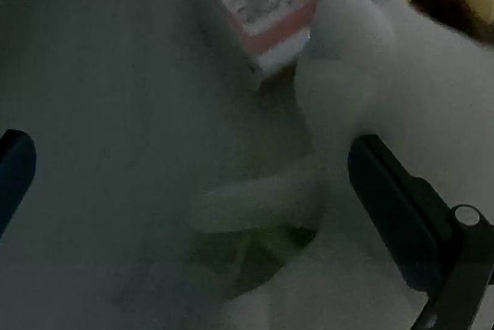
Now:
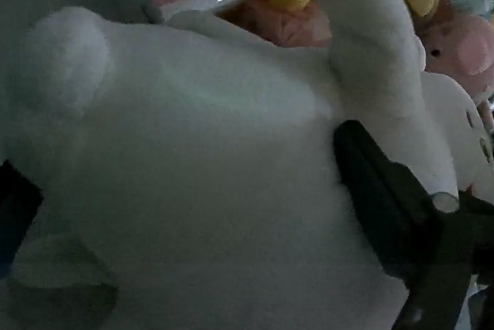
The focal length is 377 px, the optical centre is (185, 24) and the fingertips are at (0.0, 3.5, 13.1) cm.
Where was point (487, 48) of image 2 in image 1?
out of view
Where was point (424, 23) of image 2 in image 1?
out of view
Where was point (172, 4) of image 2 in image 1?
[267, 53]
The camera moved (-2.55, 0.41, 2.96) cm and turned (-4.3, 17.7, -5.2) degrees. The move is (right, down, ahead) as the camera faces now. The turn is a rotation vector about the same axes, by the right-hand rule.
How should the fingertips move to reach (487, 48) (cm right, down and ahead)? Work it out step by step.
Match in image 1: out of view, so can't triangulate
Depth by eye ≈ 21.3 cm
Right of the camera ≈ 22.5 cm
Down from the camera ≈ 1.8 cm
From the fingertips = (right, down, depth) - fingertips = (22.5, 1.8, 21.3) - (0.0, 3.5, 13.1) = (22.5, -1.7, 8.2) cm
Between the fingers? no
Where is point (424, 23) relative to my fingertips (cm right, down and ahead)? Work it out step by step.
Match in image 1: out of view, so can't triangulate
Depth by eye ≈ 25.5 cm
Right of the camera ≈ 18.9 cm
Down from the camera ≈ -0.1 cm
From the fingertips = (right, down, depth) - fingertips = (18.9, -0.1, 25.5) - (0.0, 3.5, 13.1) = (18.9, -3.6, 12.4) cm
Between the fingers? no
